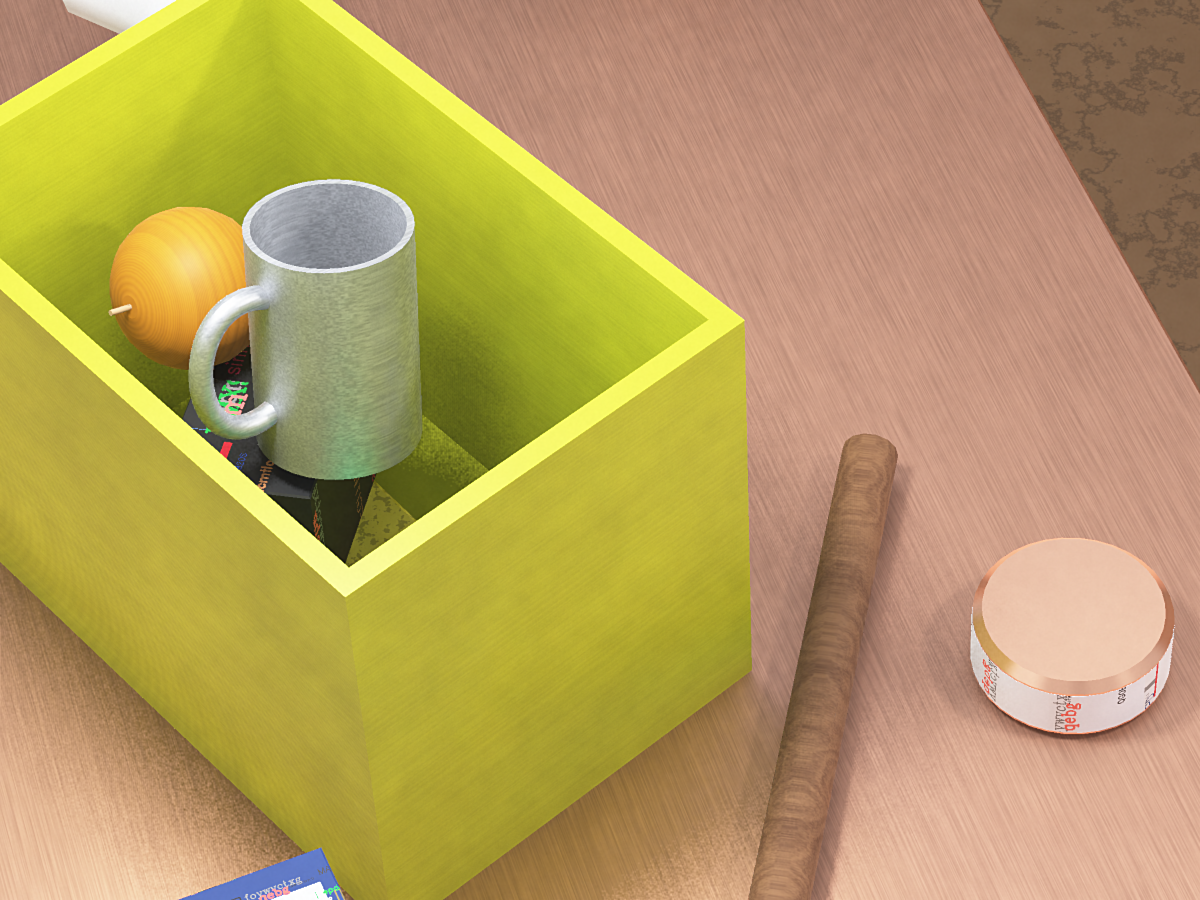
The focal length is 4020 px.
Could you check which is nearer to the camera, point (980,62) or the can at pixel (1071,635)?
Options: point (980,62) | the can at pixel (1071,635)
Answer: the can at pixel (1071,635)
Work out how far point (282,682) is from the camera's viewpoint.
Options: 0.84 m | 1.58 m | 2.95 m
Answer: 1.58 m
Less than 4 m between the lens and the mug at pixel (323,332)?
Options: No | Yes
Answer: Yes
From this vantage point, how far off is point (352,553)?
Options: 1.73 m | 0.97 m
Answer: 1.73 m
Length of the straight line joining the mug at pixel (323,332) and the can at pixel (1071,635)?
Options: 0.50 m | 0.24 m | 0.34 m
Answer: 0.34 m
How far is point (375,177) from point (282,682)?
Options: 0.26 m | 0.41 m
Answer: 0.26 m
